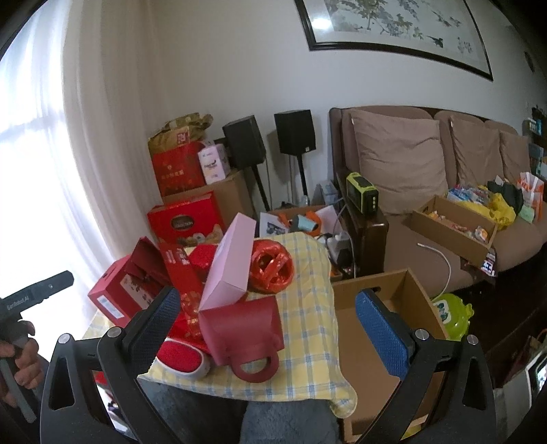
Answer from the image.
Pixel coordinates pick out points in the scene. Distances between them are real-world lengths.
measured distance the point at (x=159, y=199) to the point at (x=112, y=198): 29.3 centimetres.
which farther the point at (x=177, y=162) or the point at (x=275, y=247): The point at (x=177, y=162).
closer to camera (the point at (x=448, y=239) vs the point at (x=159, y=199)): The point at (x=448, y=239).
